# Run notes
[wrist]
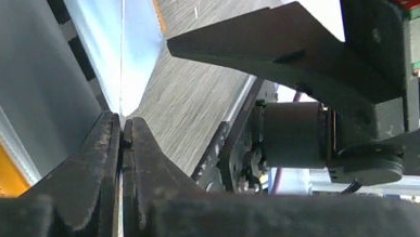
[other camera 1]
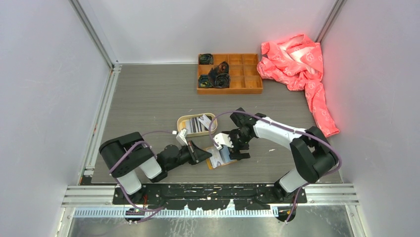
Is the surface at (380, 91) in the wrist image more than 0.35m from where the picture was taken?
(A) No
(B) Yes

(A) No

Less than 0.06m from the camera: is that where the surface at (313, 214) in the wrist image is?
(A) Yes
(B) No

(A) Yes

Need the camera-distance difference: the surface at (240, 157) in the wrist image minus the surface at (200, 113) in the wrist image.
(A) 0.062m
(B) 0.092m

(A) 0.062m

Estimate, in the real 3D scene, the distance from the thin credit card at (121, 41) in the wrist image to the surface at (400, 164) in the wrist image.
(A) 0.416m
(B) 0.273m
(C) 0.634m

(B) 0.273m

